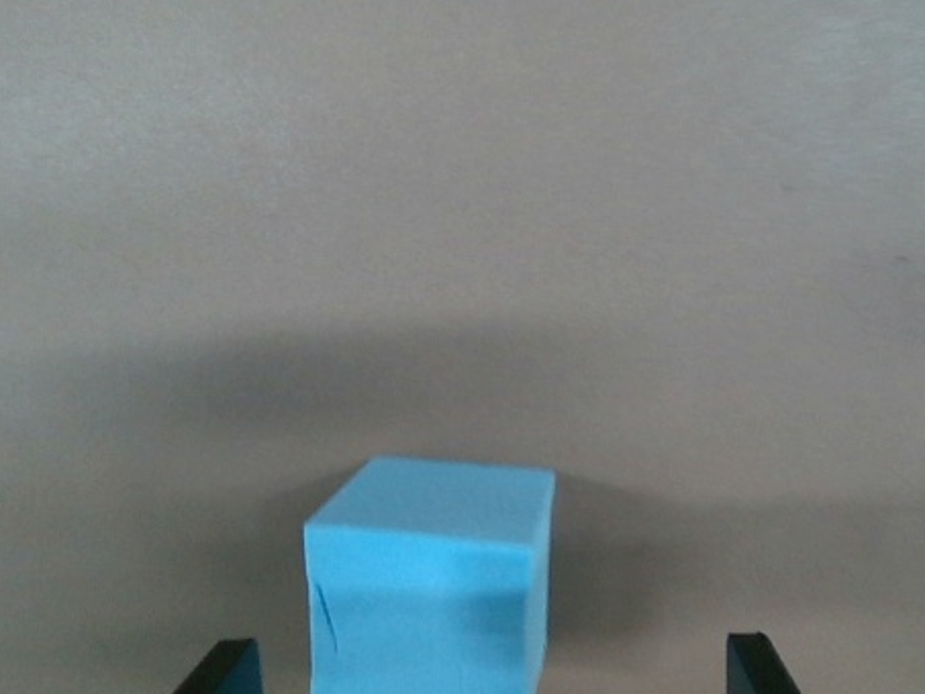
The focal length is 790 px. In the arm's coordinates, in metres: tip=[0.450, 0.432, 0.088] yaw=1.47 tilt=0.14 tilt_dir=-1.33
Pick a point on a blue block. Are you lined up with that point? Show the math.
Blue block: at (427, 552)
Going straight down, the gripper lands at: (516, 598)
Error right in the image ≈ -0.021 m
Error up in the image ≈ 0.011 m
Image right, in the arm's axes = (cos(yaw), sin(yaw)) = (cos(1.47), sin(1.47)) = (0.101, 0.995)
Image up, in the arm's axes = (-sin(yaw), cos(yaw)) = (-0.995, 0.101)
Move = error right × image right + error up × image up = -0.021 × (0.101, 0.995) + 0.011 × (-0.995, 0.101) = (-0.013, -0.020) m
New position = tip + move = (0.450, 0.432) + (-0.013, -0.020) = (0.437, 0.412) m
Length of the move = √((-0.013)² + (-0.020)²) = 0.024 m
Lined up (within 0.02 m)? 0.024 ≥ 0.02, so no
